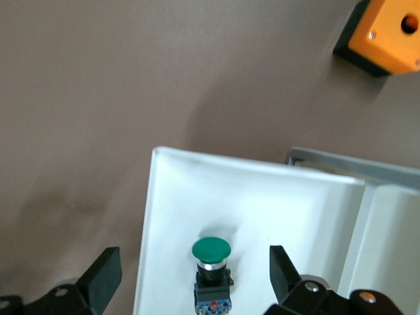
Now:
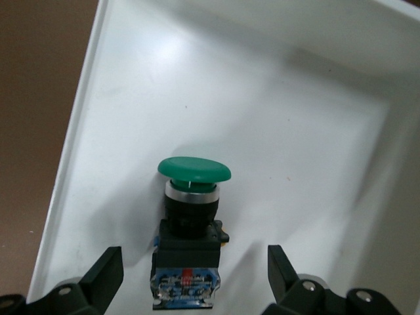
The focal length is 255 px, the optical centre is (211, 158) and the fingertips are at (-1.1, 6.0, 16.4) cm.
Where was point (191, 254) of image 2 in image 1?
[214, 294]
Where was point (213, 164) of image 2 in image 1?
[221, 247]
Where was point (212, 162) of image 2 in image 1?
[221, 243]
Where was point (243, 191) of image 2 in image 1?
[241, 250]
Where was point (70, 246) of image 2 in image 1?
[149, 291]
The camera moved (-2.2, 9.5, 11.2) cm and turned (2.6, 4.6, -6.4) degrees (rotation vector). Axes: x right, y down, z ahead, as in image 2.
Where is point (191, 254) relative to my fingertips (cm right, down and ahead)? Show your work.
Same point in image 1: (214, 294)
Lens distortion: small
Without the rotation = (214, 294) rotated by (-2.6, -4.6, 6.4) degrees = (177, 308)
Disparity in y = 308 - 254 = 54 px
Pixels from centre = 308 - 158 = 150 px
Depth = (focal length · move down - pixels from centre · move ahead) / disparity = (255 · 9.5 - 150 · 11.2) / 54 = (2422.5 - 1680) / 54 = 742.5 / 54 = 13.8 cm
Right of the camera = (x - centre x) · depth / focal length = (191 - 211) · 13.8 / 255 = -1.1 cm
Down from the camera = (y - centre y) · depth / focal length = (254 - 158) · 13.8 / 255 = 5.2 cm
From the fingertips = (right, down, depth) - fingertips = (-1.1, 5.2, 13.8) - (-1.1, 6.0, 16.4) = (0.0, -0.8, -2.6) cm
Is that point where the fingertips would close? maybe
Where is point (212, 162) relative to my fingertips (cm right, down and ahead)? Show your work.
Same point in image 1: (221, 243)
Lens distortion: small
Without the rotation = (221, 243) rotated by (-2.6, -4.6, 6.4) degrees = (190, 256)
Disparity in y = 256 - 162 = 94 px
Pixels from centre = 256 - 158 = 98 px
Depth = (focal length · move down - pixels from centre · move ahead) / disparity = (255 · 9.5 - 98 · 11.2) / 94 = (2422.5 - 1097.6) / 94 = 1324.9 / 94 = 14.1 cm
Right of the camera = (x - centre x) · depth / focal length = (212 - 211) · 14.1 / 255 = 0.1 cm
Down from the camera = (y - centre y) · depth / focal length = (162 - 158) · 14.1 / 255 = 0.2 cm
From the fingertips = (right, down, depth) - fingertips = (0.1, 0.2, 14.1) - (-1.1, 6.0, 16.4) = (1.2, -5.8, -2.3) cm
Is that point where the fingertips would close? no
